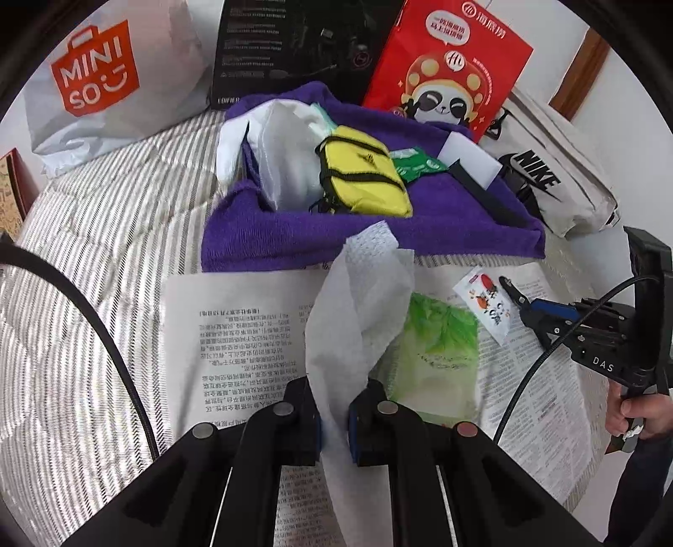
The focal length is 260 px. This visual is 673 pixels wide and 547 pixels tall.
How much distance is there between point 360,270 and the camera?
4.40 inches

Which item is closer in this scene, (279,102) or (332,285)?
(332,285)

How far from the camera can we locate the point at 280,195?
0.468 feet

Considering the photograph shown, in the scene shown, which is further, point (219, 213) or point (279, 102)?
point (279, 102)

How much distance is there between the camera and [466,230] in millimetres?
185

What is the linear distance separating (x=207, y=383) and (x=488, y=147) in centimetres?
52.6

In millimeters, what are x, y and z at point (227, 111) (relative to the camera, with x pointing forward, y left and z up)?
(204, 109, 188)

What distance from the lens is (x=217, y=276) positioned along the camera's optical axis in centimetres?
14.5

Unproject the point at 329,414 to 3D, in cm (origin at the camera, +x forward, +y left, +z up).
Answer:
(7.7, 0.1, -3.9)

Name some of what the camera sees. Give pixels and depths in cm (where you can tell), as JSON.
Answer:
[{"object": "black box", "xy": [290, 46]}, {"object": "tissue", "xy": [358, 303]}, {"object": "green pack", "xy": [438, 354], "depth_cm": 12.8}]

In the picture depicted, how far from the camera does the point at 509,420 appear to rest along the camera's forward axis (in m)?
0.142

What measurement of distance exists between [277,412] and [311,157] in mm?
179

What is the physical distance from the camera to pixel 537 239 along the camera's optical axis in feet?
0.789

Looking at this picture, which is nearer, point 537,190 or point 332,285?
point 332,285

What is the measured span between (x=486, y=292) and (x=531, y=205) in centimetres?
30.9

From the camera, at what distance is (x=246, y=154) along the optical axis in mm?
157

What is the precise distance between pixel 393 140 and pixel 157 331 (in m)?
0.335

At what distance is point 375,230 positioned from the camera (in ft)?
0.417
